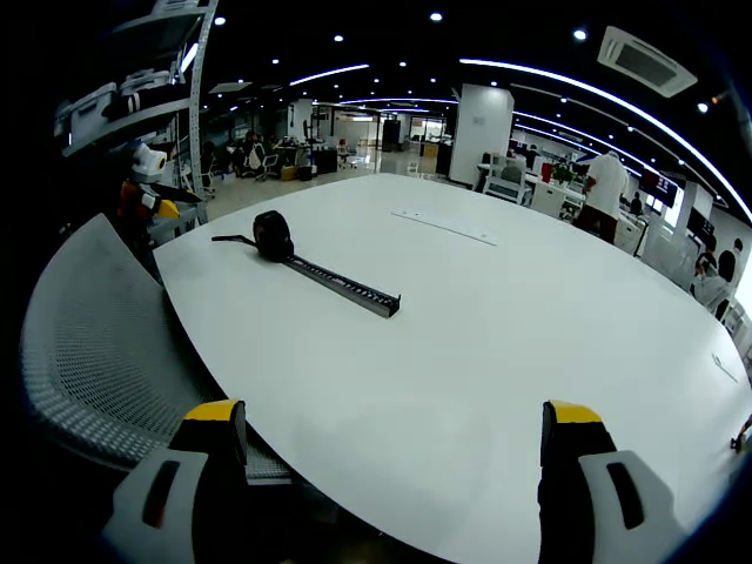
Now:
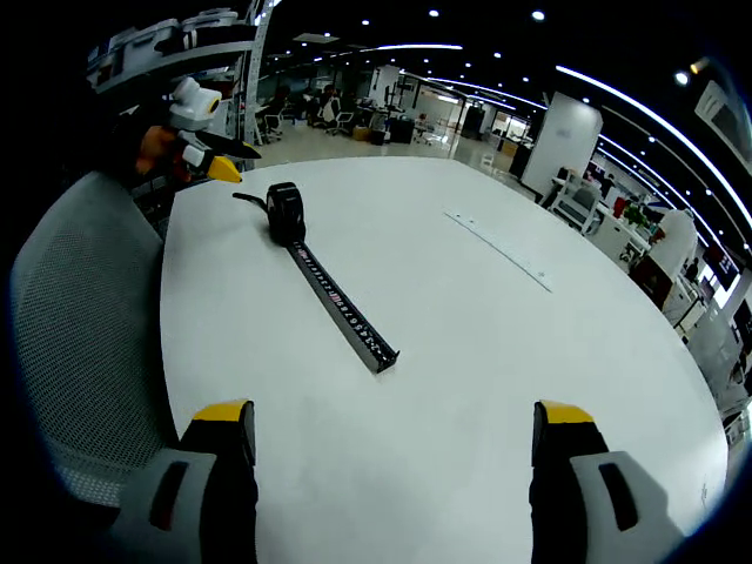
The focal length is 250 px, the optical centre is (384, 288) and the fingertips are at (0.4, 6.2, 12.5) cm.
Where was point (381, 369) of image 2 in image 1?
[392, 313]
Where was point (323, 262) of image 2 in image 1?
[318, 263]
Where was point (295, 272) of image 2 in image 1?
[297, 276]
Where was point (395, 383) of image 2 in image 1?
[404, 320]
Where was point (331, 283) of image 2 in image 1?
[331, 274]
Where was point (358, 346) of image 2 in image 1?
[368, 304]
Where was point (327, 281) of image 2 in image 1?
[326, 273]
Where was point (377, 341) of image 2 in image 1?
[381, 296]
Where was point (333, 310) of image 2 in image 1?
[339, 290]
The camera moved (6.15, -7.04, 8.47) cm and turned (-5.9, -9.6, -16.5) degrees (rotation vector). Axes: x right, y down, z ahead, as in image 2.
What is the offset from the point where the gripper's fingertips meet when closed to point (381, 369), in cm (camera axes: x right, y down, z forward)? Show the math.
Match in image 1: (392, 313)
Lens distortion: small
With the camera's turn undone = (392, 313) rotated by (5.9, 9.6, 16.5) degrees = (430, 295)
Shift in y = 295 - 369 = -74 px
Pixels from centre = 295 - 288 = 7 px
Depth = (focal length × move down - pixels from centre × move ahead) / shift = (250 × (-7.04) - 7 × 8.47) / (-74) = (-1760 - 59.29) / (-74) = -1819.29 / (-74) = 24.6 cm
Right of the camera ≈ -0.4 cm
Down from the camera ≈ 8.3 cm
Offset = (right, down, depth) - fingertips = (-0.4, 8.3, 24.6) - (0.4, 6.2, 12.5) = (-0.8, 2.1, 12.1) cm
Between the fingers? no
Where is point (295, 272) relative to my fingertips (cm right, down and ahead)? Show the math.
Match in image 1: (297, 276)
Lens distortion: small
With the camera's turn undone = (297, 276) rotated by (5.9, 9.6, 16.5) degrees = (351, 233)
Shift in x = 351 - 295 = 56 px
Pixels from centre = 351 - 384 = -33 px
Depth = (focal length × move right - pixels from centre × move ahead) / shift = (250 × 6.15 - (-33) × 8.47) / 56 = (1537.5 - (-279.51)) / 56 = 1817.01 / 56 = 32.4 cm
Right of the camera ≈ -12.1 cm
Down from the camera ≈ -2.2 cm
Offset = (right, down, depth) - fingertips = (-12.1, -2.2, 32.4) - (0.4, 6.2, 12.5) = (-12.5, -8.4, 19.9) cm
Between the fingers? no
